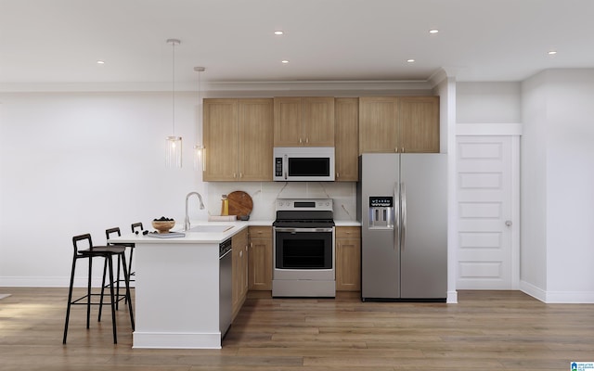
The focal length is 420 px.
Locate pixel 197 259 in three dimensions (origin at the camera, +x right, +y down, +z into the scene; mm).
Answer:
(-842, 623, 3527)

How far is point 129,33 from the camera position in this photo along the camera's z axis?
3.81 m

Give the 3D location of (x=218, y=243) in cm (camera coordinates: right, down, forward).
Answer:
(-66, 49, 349)

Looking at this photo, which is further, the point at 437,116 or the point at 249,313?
the point at 437,116

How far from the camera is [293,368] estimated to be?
3.11 meters

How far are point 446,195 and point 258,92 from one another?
9.22ft

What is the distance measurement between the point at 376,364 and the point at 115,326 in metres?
2.23

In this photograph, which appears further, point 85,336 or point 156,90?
point 156,90

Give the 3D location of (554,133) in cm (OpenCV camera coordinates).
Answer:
(301, -61, 488)

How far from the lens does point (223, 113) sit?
5477 millimetres

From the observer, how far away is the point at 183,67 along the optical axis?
4.93m

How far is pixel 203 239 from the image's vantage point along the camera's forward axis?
11.4 feet

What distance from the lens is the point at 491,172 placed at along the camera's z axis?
549 centimetres

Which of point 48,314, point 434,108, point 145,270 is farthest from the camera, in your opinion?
point 434,108

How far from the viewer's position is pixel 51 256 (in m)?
5.70

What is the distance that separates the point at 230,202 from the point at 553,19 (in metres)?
4.14

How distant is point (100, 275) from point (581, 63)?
6468 millimetres

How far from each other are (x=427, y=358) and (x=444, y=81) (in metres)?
3.30

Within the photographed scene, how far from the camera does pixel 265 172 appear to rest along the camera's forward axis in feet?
18.1

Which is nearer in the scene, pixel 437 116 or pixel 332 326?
pixel 332 326

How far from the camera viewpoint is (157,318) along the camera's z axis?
3.53 m

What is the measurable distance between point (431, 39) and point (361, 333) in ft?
9.34

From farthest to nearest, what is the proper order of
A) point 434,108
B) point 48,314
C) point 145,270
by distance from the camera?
point 434,108
point 48,314
point 145,270
